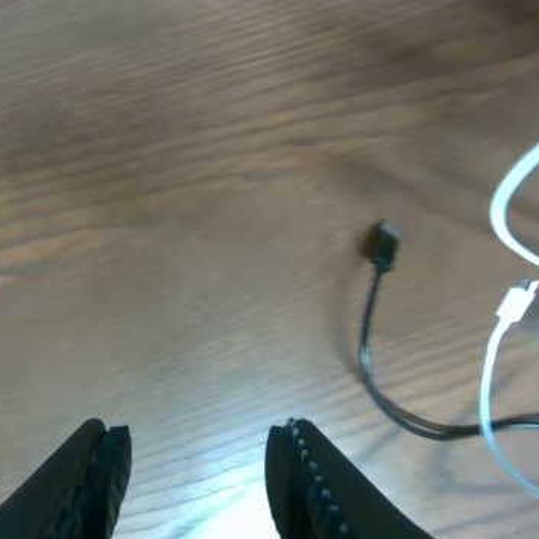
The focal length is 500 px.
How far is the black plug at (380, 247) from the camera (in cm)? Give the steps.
True size: about 3.1 cm
Edges: (376, 266), (387, 224)
Apparent size = sqrt((387 - 376)^2 + (266 - 224)^2) = 43 px
Depth = focal length * true size / apparent size = 500 * 3.1 / 43 = 36.0 cm
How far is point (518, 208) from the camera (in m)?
0.344
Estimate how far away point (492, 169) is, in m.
0.347
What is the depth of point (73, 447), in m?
0.082
